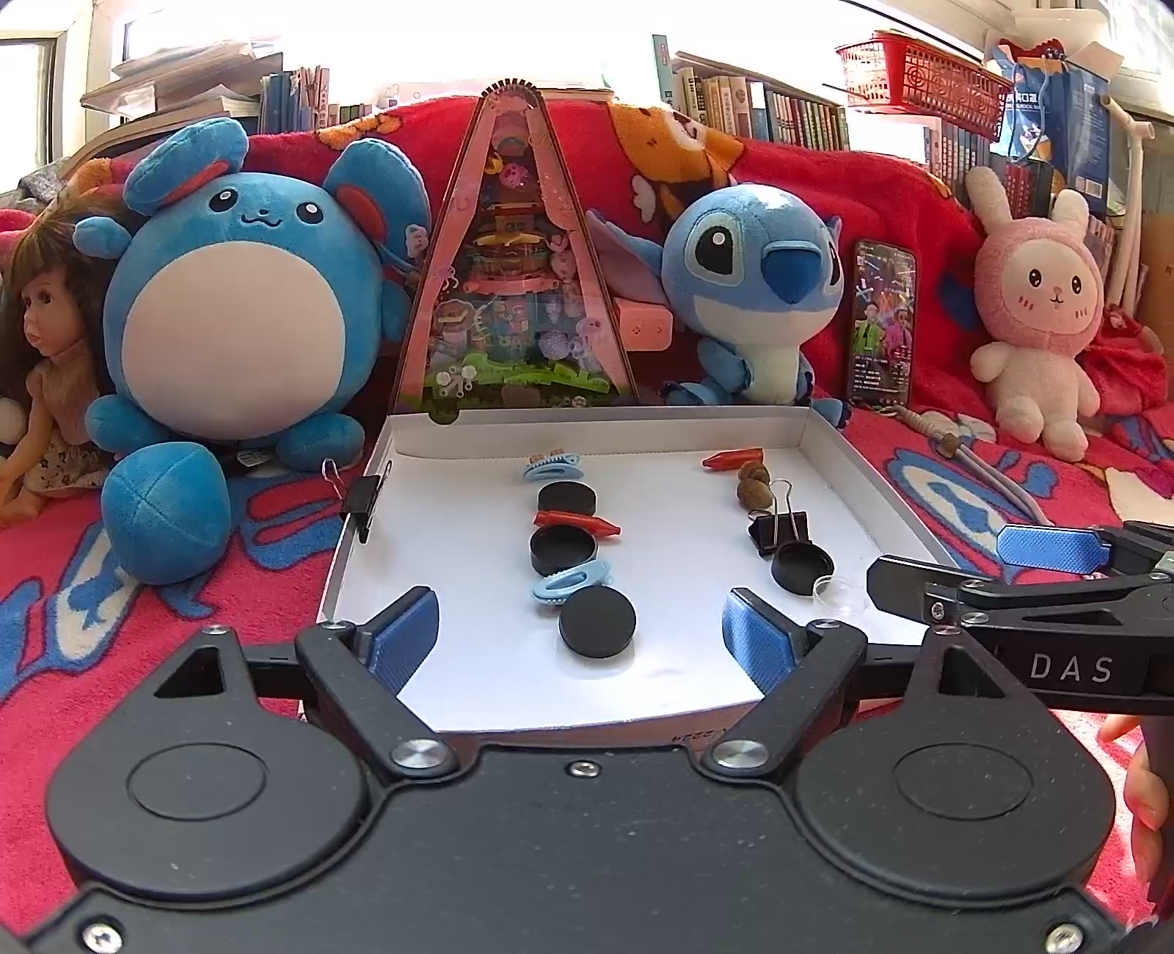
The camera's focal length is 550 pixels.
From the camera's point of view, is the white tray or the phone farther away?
The phone
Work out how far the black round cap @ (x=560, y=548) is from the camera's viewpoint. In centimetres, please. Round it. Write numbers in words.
Twenty-seven centimetres
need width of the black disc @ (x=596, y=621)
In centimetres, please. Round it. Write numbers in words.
Three centimetres
